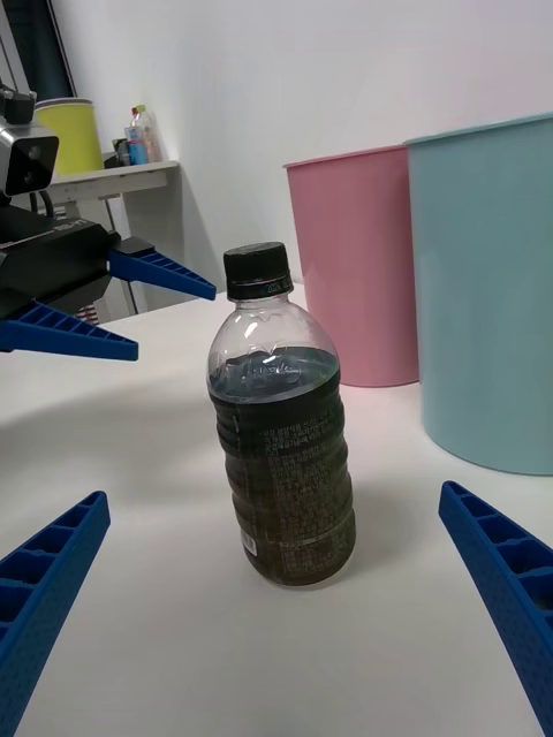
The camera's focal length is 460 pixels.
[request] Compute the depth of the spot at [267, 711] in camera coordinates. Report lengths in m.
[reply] 0.20 m
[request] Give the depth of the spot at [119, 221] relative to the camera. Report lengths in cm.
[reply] 283 cm
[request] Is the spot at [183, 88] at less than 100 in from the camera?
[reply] yep
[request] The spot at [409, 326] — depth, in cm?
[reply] 43 cm
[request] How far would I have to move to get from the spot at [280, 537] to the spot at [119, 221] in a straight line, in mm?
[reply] 2955 mm
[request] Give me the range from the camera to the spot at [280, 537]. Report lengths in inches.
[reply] 9 in
